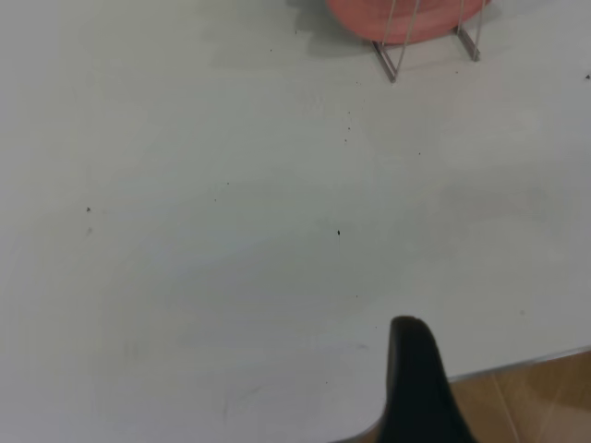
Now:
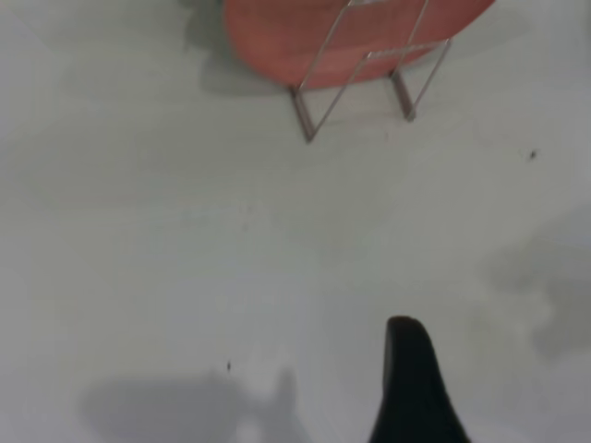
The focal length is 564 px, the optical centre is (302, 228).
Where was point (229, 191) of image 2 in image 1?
[331, 120]
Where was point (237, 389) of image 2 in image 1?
[345, 253]
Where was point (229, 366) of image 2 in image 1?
[338, 237]
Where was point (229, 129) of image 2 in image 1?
[329, 79]
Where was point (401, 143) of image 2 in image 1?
[469, 78]
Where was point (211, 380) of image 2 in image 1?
[324, 246]
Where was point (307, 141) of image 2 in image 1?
[391, 82]
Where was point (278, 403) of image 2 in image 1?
[378, 262]
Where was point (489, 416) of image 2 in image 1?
[568, 273]
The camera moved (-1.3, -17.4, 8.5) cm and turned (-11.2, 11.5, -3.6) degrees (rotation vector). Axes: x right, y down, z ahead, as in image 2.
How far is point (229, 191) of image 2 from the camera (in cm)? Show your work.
In image 1: (331, 120)
Lens distortion: small
With the camera's turn undone = (331, 120) rotated by (11.2, -11.5, 3.6) degrees = (226, -4)
Shift in y = -4 - 191 = -195 px
Pixels from centre = -4 - 228 = -232 px
Depth = (focal length * move down - pixels from centre * move ahead) / shift = (564 * (-17.4) - (-232) * 8.5) / (-195) = (-9813.6 - (-1972)) / (-195) = -7841.6 / (-195) = 40.2 cm
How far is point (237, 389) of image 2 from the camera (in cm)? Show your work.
In image 1: (345, 253)
Lens distortion: small
With the camera's turn undone = (345, 253) rotated by (11.2, -11.5, 3.6) degrees = (233, 141)
Shift in y = 141 - 389 = -248 px
Pixels from centre = 141 - 228 = -87 px
Depth = (focal length * move down - pixels from centre * move ahead) / shift = (564 * (-17.4) - (-87) * 8.5) / (-248) = (-9813.6 - (-739.5)) / (-248) = -9074.1 / (-248) = 36.6 cm
